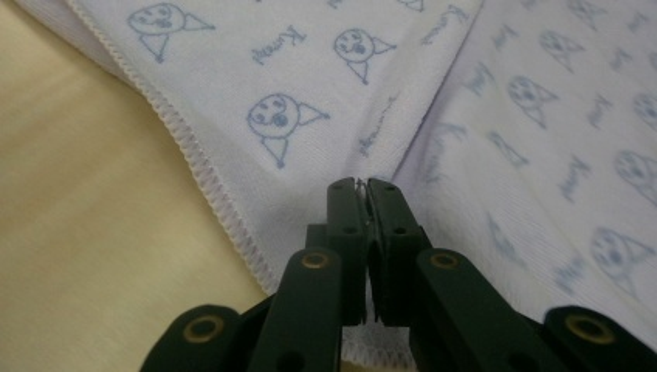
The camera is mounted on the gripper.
- Depth to pixel (x=437, y=349), please. Give it in inches.
= 2.6
- Pixel (x=609, y=237) is how far from the camera (inches)?
= 6.3
- What's the range from the camera to pixel (x=288, y=222) (inches)?
= 4.0
- Tell me by how much pixel (x=619, y=194) is farther from the camera than pixel (x=468, y=225). Give it in inches.
= 2.3
- What's the distance from my viewpoint to pixel (x=155, y=189) (inches)?
= 4.7
- Checking: how far is pixel (x=306, y=50) from my camera right now (inches)?
= 5.8
- What's the 3D distance pixel (x=468, y=225) to pixel (x=437, y=349) (inches)?
= 2.5
